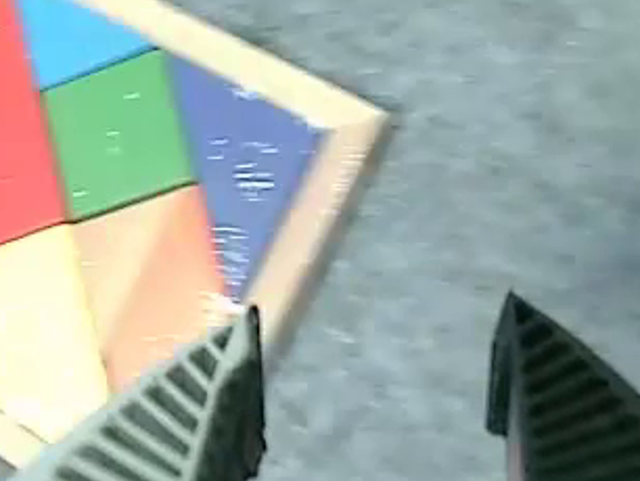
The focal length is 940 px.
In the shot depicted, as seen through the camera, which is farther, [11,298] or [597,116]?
[11,298]

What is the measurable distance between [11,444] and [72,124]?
0.263 ft

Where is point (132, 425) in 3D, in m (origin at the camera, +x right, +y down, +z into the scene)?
(-0.019, 0.019, 0.102)

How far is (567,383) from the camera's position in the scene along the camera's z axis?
107mm

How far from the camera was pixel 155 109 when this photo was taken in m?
0.230

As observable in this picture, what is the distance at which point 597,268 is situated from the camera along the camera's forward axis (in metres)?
0.206

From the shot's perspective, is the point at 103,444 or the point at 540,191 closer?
the point at 103,444

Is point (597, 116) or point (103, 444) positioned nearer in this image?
point (103, 444)

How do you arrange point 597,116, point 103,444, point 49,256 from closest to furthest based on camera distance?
point 103,444, point 597,116, point 49,256

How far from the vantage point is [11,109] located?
0.793 ft

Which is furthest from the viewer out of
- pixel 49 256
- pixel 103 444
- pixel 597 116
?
pixel 49 256

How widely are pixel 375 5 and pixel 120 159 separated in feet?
0.238

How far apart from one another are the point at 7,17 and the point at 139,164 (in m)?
0.054

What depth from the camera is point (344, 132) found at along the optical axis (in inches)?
8.53

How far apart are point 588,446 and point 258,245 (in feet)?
0.438

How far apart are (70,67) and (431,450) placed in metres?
0.128

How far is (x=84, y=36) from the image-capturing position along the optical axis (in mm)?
236

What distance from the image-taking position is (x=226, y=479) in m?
0.105

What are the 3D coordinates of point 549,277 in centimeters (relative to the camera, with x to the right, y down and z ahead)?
(5.1, 0.8, 20.9)

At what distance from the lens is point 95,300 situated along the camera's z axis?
0.769 feet

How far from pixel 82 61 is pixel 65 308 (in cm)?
6.1

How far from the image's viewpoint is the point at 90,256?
23.5 cm

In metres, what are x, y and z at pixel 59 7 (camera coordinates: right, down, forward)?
(-0.065, -0.059, 0.239)
